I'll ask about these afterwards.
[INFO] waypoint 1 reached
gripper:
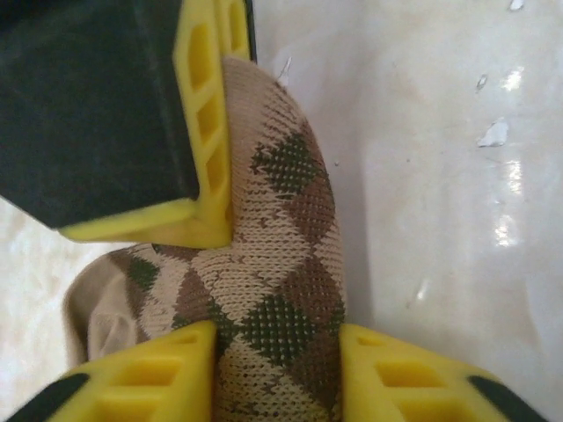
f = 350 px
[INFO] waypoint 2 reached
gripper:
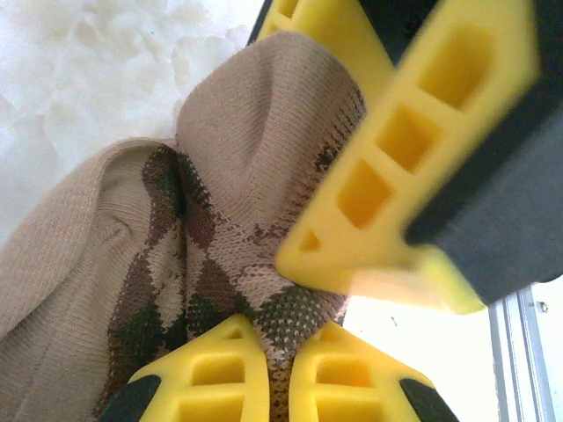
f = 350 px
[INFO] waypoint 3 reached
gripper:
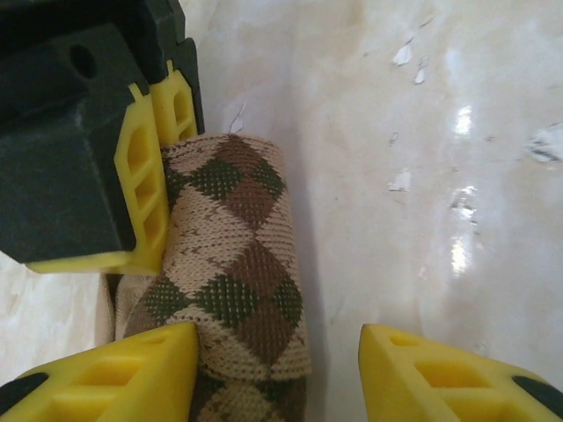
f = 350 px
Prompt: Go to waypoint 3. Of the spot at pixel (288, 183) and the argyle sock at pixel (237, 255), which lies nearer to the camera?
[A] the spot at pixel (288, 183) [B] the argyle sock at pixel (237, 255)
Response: B

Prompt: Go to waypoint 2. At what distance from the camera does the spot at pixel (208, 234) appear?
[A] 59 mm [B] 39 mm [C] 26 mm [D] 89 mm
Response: D

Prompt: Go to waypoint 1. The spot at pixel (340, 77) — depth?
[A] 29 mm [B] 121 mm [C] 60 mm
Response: B

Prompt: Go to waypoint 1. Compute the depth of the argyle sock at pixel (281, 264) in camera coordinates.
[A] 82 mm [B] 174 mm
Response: A

